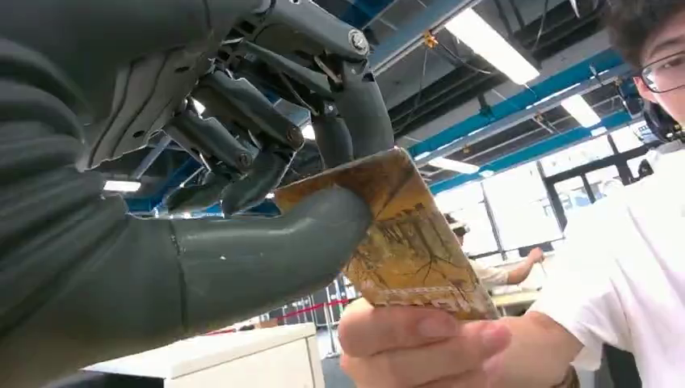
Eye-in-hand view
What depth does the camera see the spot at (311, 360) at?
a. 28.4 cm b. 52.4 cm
b. 52.4 cm

